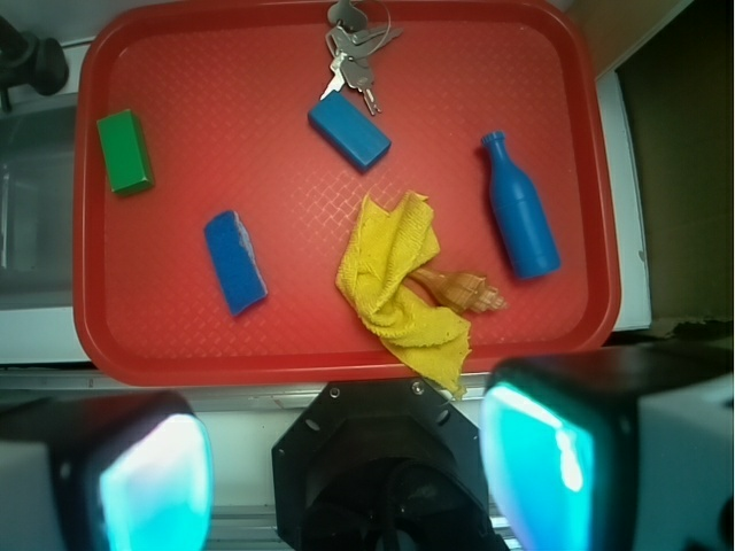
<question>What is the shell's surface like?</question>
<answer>Spiralled, with knobbly ridges</answer>
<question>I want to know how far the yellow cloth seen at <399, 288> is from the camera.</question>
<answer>27.6 centimetres</answer>
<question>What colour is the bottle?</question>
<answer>The bottle is blue.</answer>
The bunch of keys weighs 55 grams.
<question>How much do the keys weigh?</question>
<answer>55 grams</answer>
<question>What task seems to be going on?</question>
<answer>A robot gripper seems to be getting ready to pick up objects from a tray.</answer>
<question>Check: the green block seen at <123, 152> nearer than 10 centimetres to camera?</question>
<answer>no</answer>
